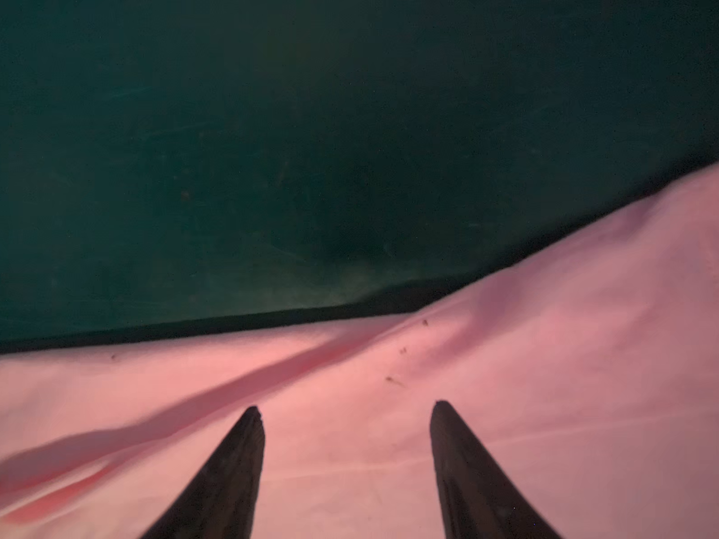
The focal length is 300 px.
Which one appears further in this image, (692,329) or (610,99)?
(692,329)

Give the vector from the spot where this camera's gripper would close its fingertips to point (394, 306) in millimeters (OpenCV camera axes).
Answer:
(22, -32, 35)

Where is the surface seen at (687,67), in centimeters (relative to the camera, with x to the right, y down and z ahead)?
(11.4, -6.6, 11.1)

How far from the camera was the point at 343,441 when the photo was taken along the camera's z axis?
0.468ft

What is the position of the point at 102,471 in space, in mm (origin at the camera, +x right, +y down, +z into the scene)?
(-127, 93, 145)

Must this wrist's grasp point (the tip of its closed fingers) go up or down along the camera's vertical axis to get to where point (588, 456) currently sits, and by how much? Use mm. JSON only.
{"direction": "down", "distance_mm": 33}

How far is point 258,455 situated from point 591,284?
136mm

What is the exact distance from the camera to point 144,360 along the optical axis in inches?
5.19

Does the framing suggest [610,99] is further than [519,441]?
No

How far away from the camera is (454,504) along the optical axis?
0.084 meters

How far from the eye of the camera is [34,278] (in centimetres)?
12.5

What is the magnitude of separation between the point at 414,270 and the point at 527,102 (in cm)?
7.1

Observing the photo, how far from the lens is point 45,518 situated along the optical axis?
0.493ft

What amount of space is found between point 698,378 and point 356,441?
0.147 m

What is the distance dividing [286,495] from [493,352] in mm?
120

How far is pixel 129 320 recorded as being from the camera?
13.1 centimetres

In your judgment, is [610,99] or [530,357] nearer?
[610,99]

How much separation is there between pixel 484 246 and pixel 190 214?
0.396 ft

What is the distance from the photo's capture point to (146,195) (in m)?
0.118

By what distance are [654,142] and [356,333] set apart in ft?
0.427

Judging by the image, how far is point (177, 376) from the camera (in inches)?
5.28

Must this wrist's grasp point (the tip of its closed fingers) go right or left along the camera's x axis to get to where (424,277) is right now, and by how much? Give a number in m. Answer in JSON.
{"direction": "right", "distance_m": 0.034}

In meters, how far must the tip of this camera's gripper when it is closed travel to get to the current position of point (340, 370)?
0.035

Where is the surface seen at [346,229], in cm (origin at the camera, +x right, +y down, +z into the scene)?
(-0.5, -1.5, 12.2)

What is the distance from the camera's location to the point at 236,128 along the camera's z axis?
0.113m
